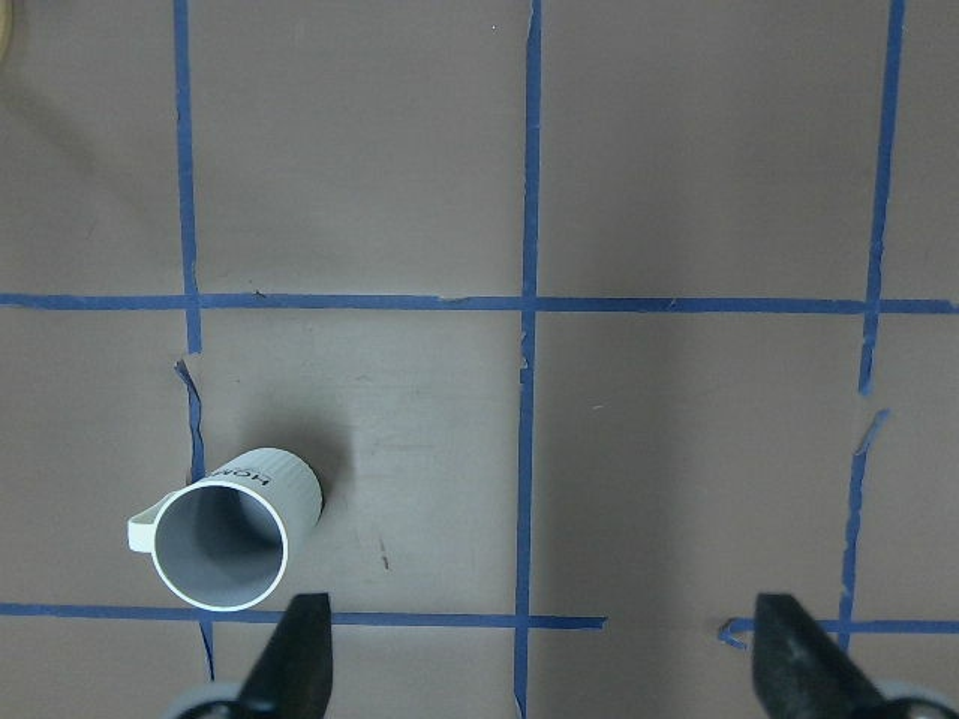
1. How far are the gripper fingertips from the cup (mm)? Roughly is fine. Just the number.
395
